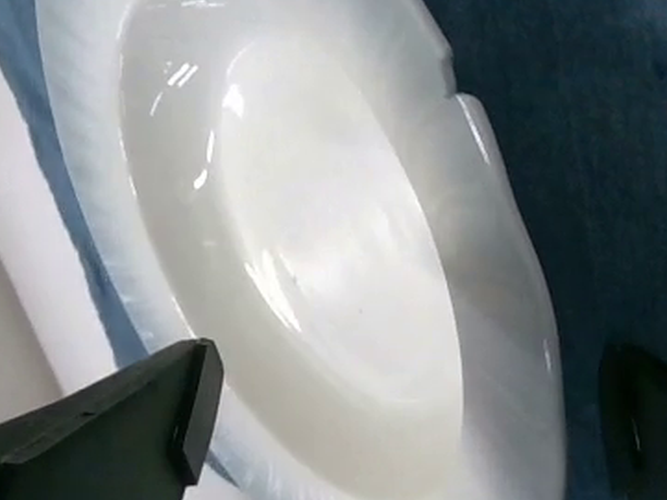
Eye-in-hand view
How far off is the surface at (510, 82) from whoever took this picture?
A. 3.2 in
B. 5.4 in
B
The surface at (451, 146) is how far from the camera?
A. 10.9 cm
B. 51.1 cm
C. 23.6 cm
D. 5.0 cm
A
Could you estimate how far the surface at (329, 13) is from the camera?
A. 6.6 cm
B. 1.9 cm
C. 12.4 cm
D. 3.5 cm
C
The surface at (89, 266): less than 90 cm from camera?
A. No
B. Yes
B
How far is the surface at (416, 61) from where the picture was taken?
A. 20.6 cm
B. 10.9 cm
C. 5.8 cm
B
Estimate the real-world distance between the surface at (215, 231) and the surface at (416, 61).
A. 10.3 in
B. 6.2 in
B
